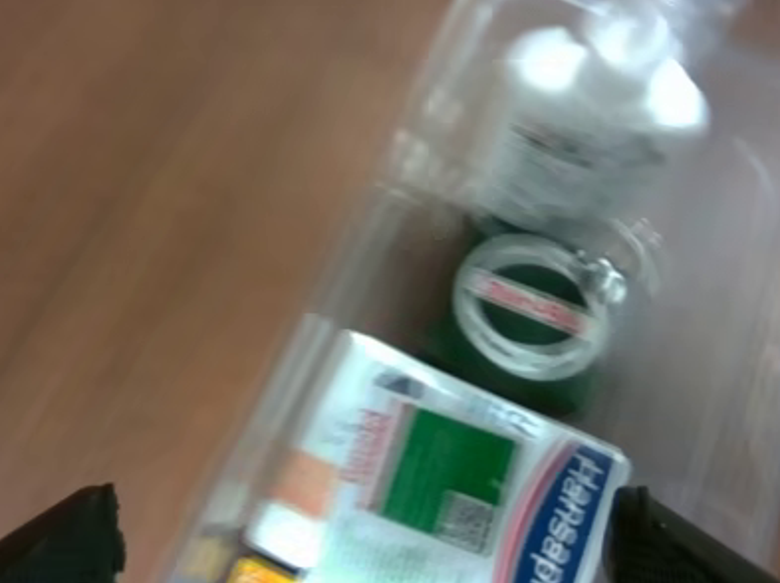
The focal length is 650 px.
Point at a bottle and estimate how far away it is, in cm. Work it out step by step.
Pixel: (596, 123)
Endpoints: (484, 127), (653, 179)
Apparent size = √((653 − 484)² + (179 − 127)²) = 177 px
Actual size ≈ 6.0 cm
Distance from the camera = focal length × actual size ÷ apparent size = 650 × 6.0 ÷ 177 = 22.0 cm
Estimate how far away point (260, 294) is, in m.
0.280
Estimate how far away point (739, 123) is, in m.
0.317
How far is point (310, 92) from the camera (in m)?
0.312
